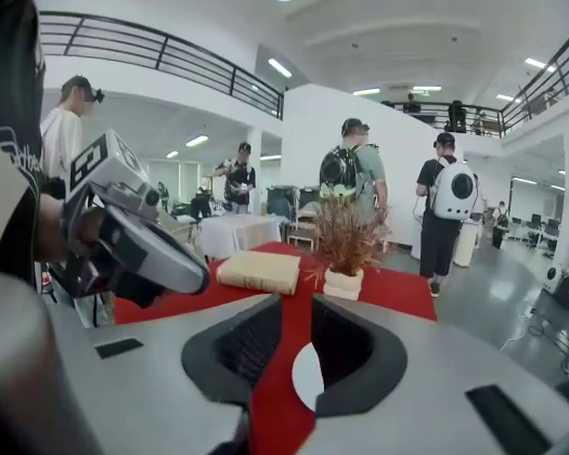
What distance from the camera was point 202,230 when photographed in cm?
175.1

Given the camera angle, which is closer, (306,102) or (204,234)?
(204,234)

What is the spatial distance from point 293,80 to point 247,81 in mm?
2020

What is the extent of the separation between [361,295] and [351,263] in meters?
0.141

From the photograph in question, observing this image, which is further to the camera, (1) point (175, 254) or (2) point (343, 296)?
(2) point (343, 296)

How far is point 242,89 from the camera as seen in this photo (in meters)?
2.919

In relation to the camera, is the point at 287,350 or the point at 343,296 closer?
the point at 287,350

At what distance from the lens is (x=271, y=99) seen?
11.884 ft

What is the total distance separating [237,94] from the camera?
2.904 meters

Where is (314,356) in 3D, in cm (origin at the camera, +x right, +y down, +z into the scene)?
(4.7, 21.9, 23.5)

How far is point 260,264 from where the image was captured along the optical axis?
0.492 m

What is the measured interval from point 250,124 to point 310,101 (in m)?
1.498

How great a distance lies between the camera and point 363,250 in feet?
1.035

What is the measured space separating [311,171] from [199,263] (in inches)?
138.89

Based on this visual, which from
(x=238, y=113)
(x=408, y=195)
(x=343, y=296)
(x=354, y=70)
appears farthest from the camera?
(x=354, y=70)

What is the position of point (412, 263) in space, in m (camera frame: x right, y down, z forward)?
(2.042, 0.617, 2.177)

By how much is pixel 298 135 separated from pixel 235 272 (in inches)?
149.75

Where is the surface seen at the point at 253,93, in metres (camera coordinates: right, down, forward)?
(-0.803, -3.149, 3.174)

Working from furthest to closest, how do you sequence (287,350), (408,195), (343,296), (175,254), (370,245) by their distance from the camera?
1. (408,195)
2. (343,296)
3. (370,245)
4. (287,350)
5. (175,254)

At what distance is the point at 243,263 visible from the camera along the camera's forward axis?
49.1cm

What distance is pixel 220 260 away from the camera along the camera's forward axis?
1.951ft

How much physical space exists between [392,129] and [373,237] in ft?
10.615

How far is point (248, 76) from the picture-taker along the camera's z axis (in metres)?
2.844
